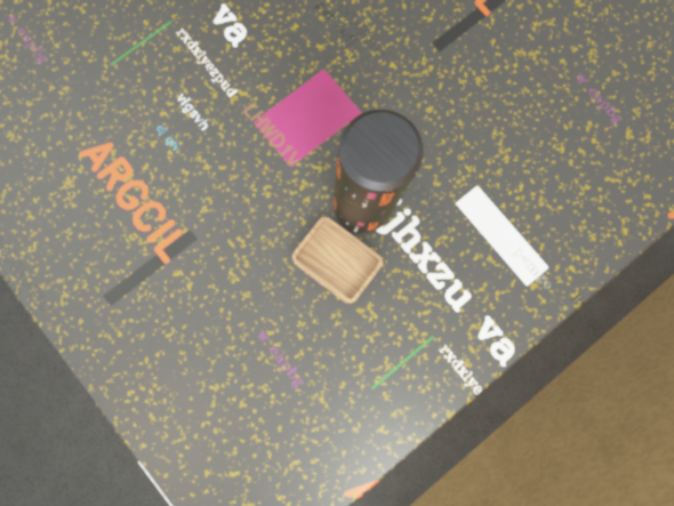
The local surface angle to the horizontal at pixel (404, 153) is 0°.
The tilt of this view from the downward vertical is 10°.
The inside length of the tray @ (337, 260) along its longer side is 6.1cm.
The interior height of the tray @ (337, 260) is 1.1cm.
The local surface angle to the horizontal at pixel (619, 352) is 90°.
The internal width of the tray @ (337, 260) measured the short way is 4.3cm.
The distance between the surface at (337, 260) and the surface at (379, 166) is 13.8cm.
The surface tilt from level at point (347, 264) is 0°.
